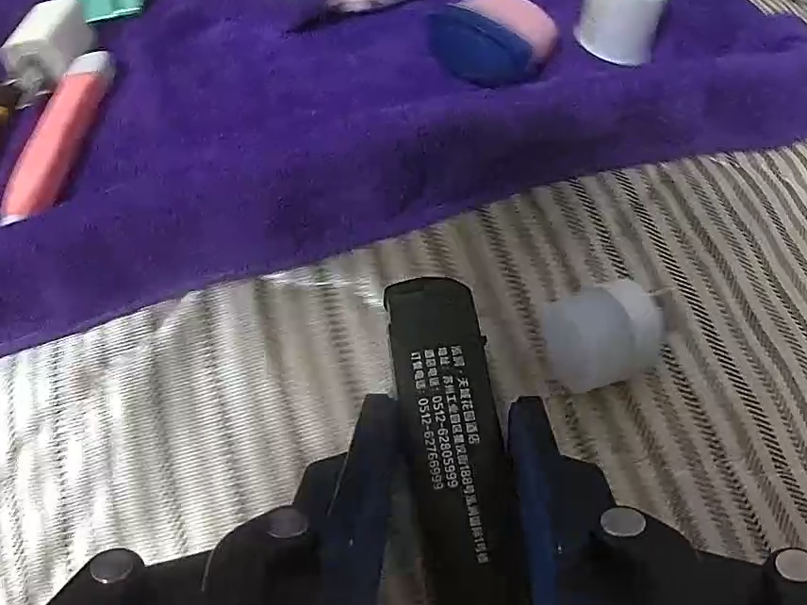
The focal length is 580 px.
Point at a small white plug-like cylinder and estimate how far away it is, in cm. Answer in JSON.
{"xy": [598, 331], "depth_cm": 12.5}
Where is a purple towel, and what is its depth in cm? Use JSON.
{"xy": [291, 139], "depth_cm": 12.4}
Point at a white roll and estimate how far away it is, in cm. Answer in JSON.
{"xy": [620, 8], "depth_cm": 18.4}
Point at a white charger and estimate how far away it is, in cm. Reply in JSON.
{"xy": [41, 50], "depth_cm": 16.3}
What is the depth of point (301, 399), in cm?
13.0
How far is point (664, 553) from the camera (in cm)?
7.0
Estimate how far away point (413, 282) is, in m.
0.137
